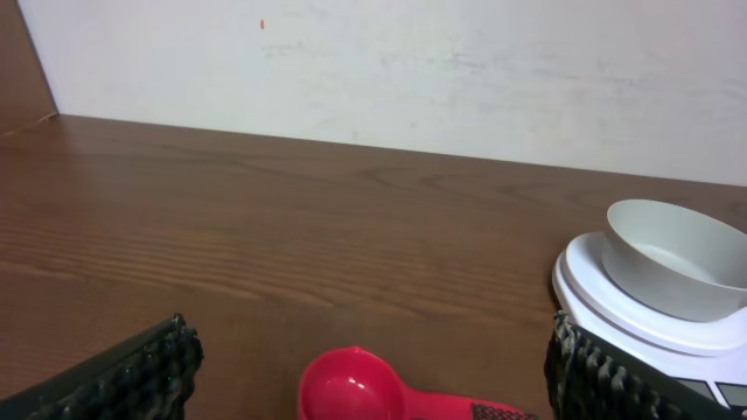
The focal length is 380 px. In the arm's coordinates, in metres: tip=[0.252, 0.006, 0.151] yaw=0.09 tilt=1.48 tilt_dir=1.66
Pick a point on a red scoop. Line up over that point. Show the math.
Red scoop: pixel (354, 390)
Going straight down, the gripper lands: below the image
Error right in the image ≈ -0.002 m
Error up in the image ≈ 0.082 m
Image right, in the arm's axes = (cos(yaw), sin(yaw)) = (cos(0.09), sin(0.09)) = (0.996, 0.090)
Image up, in the arm's axes = (-sin(yaw), cos(yaw)) = (-0.090, 0.996)
Move = error right × image right + error up × image up = -0.002 × (0.996, 0.090) + 0.082 × (-0.090, 0.996) = (-0.009, 0.081) m
Goal = tip + move = (0.252, 0.006) + (-0.009, 0.081) = (0.243, 0.087) m
Length of the move = √((-0.009)² + 0.081²) = 0.081 m
Lined up before moving (within 0.02 m)? 0.081 ≥ 0.02, so no
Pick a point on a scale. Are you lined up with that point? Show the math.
Scale: pixel (696, 350)
Going straight down, the gripper lands: below the image
Error right in the image ≈ 0.246 m
Error up in the image ≈ 0.119 m
Image right, in the arm's axes = (cos(yaw), sin(yaw)) = (cos(0.09), sin(0.09)) = (0.996, 0.090)
Image up, in the arm's axes = (-sin(yaw), cos(yaw)) = (-0.090, 0.996)
Move = error right × image right + error up × image up = 0.246 × (0.996, 0.090) + 0.119 × (-0.090, 0.996) = (0.234, 0.141) m
Goal = tip + move = (0.252, 0.006) + (0.234, 0.141) = (0.486, 0.147) m
Length of the move = √(0.234² + 0.141²) = 0.273 m
Lined up (within 0.02 m)? 0.273 ≥ 0.02, so no
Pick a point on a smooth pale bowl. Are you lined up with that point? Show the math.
Smooth pale bowl: pixel (672, 251)
Going straight down, the gripper lands: below the image
Error right in the image ≈ 0.283 m
Error up in the image ≈ 0.214 m
Image right, in the arm's axes = (cos(yaw), sin(yaw)) = (cos(0.09), sin(0.09)) = (0.996, 0.090)
Image up, in the arm's axes = (-sin(yaw), cos(yaw)) = (-0.090, 0.996)
Move = error right × image right + error up × image up = 0.283 × (0.996, 0.090) + 0.214 × (-0.090, 0.996) = (0.263, 0.239) m
Goal = tip + move = (0.252, 0.006) + (0.263, 0.239) = (0.515, 0.245) m
Length of the move = √(0.263² + 0.239²) = 0.355 m
Lined up (within 0.02 m)? 0.355 ≥ 0.02, so no
